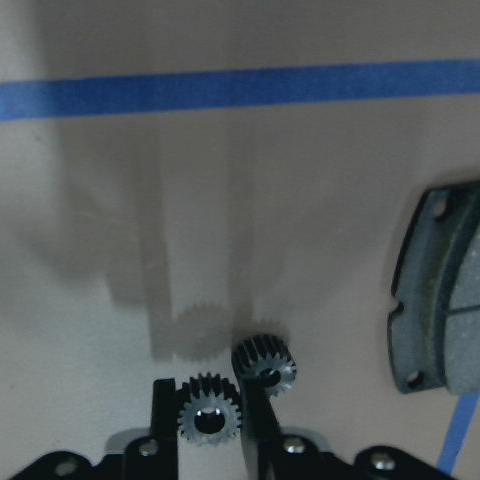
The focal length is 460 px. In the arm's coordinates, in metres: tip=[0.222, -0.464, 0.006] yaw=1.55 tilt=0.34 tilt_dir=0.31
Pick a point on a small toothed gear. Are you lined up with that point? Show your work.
Small toothed gear: at (210, 419)
Spot straight below the gripper: (207, 408)
Error right in the image ≈ 0.000 m
Error up in the image ≈ 0.000 m
Image right, in the arm's axes = (cos(yaw), sin(yaw)) = (cos(1.55), sin(1.55)) = (0.021, 1.000)
Image up, in the arm's axes = (-sin(yaw), cos(yaw)) = (-1.000, 0.021)
Move = error right × image right + error up × image up = 0.000 × (0.021, 1.000) + 0.000 × (-1.000, 0.021) = (0.000, 0.000) m
New position = tip + move = (0.222, -0.464) + (0.000, 0.000) = (0.222, -0.464) m
Distance to move = √(0.000² + 0.000²) = 0.000 m
Lined up (within 0.02 m)? 0.000 < 0.02, so yes
